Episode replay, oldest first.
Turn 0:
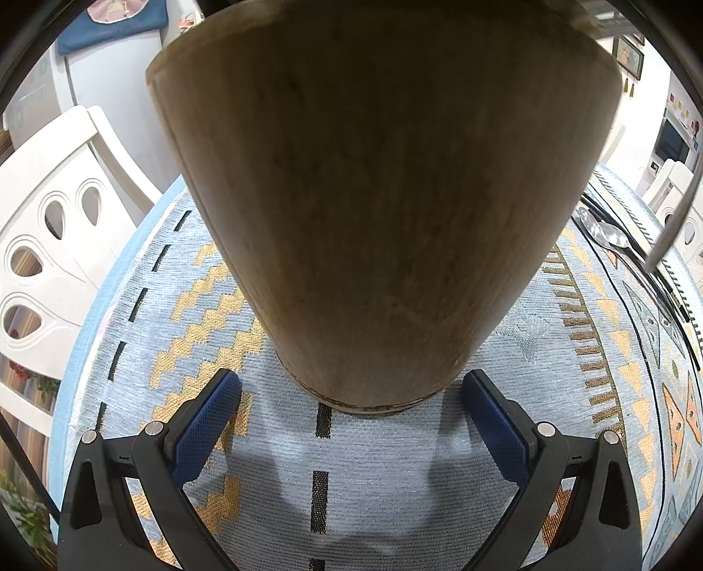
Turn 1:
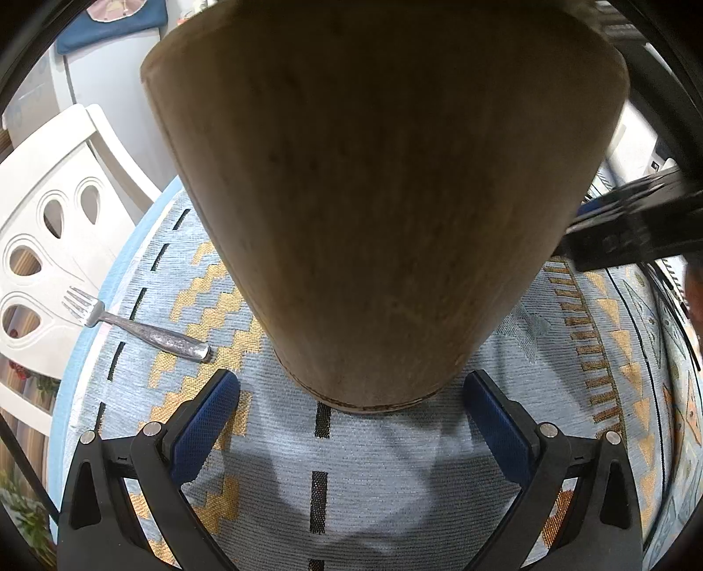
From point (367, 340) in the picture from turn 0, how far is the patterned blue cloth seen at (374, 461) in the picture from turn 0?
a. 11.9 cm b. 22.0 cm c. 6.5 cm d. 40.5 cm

c

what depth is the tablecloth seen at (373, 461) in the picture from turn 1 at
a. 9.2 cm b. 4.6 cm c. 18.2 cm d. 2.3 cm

a

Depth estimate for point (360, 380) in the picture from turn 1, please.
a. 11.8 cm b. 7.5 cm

b

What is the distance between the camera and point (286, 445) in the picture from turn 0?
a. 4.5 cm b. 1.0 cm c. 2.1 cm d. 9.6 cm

d

